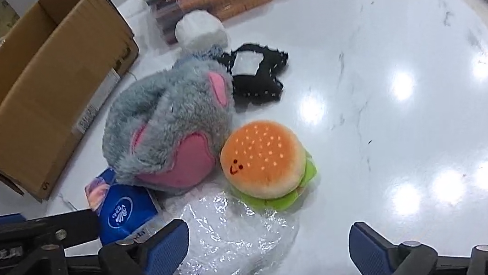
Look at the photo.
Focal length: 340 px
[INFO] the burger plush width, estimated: 47 mm
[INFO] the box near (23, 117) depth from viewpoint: 245 mm
